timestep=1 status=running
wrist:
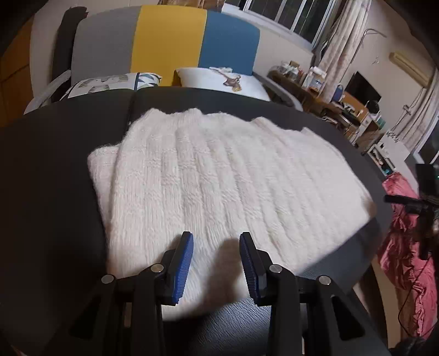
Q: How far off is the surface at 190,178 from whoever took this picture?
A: 15.6 cm
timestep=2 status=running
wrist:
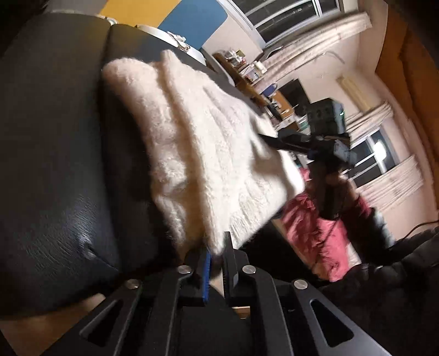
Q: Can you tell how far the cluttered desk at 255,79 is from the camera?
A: 133.8 cm
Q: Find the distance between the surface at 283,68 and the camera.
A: 137.3 cm
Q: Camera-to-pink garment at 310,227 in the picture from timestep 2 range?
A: 103.6 cm
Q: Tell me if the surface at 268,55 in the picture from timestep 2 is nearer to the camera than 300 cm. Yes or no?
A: Yes
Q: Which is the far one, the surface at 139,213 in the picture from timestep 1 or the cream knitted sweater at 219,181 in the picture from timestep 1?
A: The cream knitted sweater at 219,181 in the picture from timestep 1
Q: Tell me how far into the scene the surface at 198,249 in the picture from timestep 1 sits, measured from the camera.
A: 12.3 cm
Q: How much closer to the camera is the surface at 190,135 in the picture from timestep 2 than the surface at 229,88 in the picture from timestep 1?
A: 58.8 cm
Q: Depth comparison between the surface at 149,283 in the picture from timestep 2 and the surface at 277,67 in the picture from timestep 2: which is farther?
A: The surface at 277,67 in the picture from timestep 2
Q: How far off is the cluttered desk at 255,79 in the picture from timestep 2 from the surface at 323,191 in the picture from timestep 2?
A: 153.9 cm
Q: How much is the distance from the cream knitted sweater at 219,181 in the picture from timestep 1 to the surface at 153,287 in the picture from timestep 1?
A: 11.5 cm
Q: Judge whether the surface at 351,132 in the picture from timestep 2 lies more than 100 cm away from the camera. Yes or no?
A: Yes
